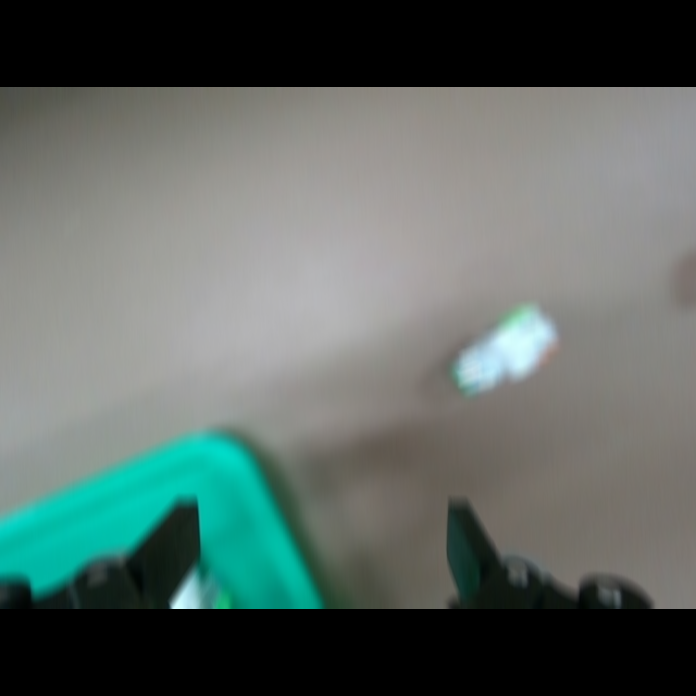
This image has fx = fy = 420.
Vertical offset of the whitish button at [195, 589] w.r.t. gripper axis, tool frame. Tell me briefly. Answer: Moving 4.3 inches down aligns it.
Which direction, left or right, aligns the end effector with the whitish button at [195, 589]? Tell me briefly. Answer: It's left for the whitish button at [195, 589].
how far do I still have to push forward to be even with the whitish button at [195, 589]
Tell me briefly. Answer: About 4.4 inches along the axis.
